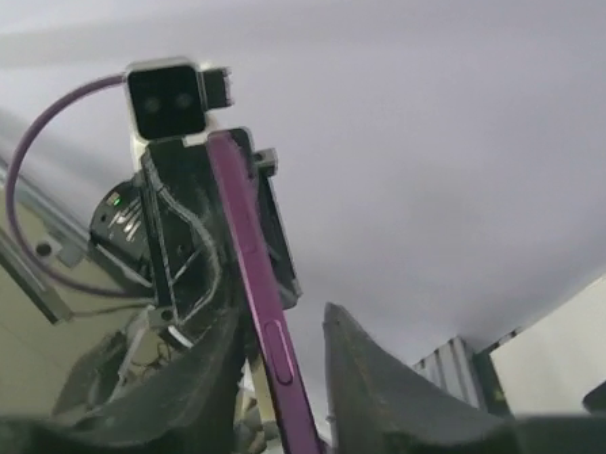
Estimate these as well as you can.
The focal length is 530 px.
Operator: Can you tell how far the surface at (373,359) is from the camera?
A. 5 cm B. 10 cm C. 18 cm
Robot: B.
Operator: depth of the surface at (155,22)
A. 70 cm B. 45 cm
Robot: A.
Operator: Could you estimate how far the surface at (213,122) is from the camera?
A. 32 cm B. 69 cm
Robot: A.
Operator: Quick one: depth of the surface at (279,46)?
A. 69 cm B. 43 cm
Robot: A.
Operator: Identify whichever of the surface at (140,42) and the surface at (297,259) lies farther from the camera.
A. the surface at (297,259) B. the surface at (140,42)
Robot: A.
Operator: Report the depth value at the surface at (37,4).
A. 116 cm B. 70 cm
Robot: B.
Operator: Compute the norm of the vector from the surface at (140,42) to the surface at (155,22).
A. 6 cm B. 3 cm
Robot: B.
